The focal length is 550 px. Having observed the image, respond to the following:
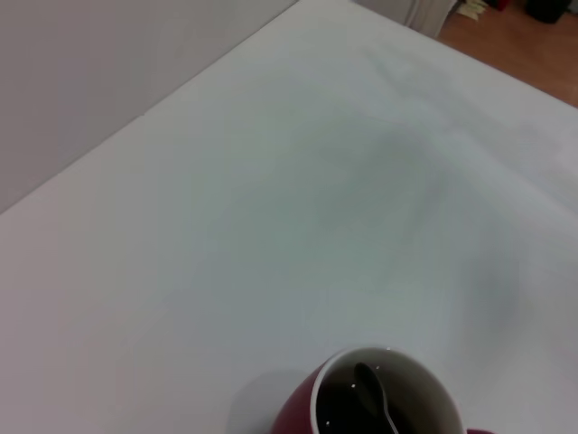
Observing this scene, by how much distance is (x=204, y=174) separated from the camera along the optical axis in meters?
0.46

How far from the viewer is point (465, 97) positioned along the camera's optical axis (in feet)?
2.08

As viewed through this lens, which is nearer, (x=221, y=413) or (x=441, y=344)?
(x=221, y=413)

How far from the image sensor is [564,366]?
1.351 feet

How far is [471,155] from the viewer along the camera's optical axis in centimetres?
56.1

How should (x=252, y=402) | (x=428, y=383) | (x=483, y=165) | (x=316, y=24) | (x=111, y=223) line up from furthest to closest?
(x=316, y=24)
(x=483, y=165)
(x=111, y=223)
(x=252, y=402)
(x=428, y=383)

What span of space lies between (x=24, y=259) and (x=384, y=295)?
256mm

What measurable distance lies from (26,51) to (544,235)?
0.44m

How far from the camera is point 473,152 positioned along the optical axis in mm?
566

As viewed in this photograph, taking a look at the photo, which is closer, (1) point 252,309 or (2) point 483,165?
(1) point 252,309

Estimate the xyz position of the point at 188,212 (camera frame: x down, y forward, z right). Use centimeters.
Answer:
(-0.5, 42.9, -7.4)

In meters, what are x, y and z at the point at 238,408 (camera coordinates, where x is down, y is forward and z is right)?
(0.115, 0.336, -0.027)

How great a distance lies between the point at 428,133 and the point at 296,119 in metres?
0.14

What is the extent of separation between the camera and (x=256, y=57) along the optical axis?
1.948 ft

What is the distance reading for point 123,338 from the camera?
35.0 centimetres

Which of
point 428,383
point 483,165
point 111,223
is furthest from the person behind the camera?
point 483,165

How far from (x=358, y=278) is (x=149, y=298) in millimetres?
156

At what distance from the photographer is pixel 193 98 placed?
20.60 inches

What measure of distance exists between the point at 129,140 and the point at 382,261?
23.4cm

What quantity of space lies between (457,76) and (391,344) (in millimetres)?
398

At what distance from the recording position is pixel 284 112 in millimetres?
540

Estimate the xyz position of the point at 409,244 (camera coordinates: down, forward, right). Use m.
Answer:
(0.021, 0.459, 0.105)

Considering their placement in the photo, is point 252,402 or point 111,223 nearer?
point 252,402
